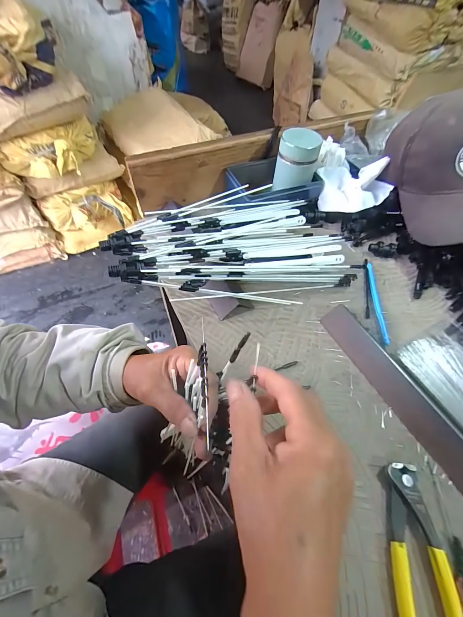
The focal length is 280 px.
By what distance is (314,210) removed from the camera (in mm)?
492

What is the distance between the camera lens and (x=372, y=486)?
27.0 cm

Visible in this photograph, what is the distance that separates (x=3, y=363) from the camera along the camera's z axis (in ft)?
0.959

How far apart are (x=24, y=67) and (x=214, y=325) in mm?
1326

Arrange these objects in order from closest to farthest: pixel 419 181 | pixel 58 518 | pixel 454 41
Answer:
pixel 58 518 → pixel 419 181 → pixel 454 41

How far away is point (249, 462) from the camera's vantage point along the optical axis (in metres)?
0.151

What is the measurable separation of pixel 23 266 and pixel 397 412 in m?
1.791

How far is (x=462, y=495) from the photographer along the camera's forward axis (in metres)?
0.269

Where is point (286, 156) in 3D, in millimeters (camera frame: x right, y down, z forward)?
(87, -241, 443)

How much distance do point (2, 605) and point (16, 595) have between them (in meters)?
0.020

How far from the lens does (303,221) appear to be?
17.33 inches

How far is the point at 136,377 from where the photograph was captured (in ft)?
0.863

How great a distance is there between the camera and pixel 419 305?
1.331ft

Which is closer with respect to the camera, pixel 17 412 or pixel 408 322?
pixel 17 412

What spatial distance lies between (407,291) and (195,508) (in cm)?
90.8

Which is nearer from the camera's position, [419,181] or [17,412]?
[17,412]

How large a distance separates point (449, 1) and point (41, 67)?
1875 millimetres

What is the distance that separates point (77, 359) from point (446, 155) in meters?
0.531

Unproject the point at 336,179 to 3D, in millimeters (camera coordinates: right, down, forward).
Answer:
(185, -227, 494)

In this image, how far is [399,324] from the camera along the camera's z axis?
0.385m

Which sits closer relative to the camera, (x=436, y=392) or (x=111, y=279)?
(x=436, y=392)

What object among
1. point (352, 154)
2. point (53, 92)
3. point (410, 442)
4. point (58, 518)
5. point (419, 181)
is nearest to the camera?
point (410, 442)

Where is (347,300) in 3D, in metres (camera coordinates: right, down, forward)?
(0.166, -0.011, 0.403)
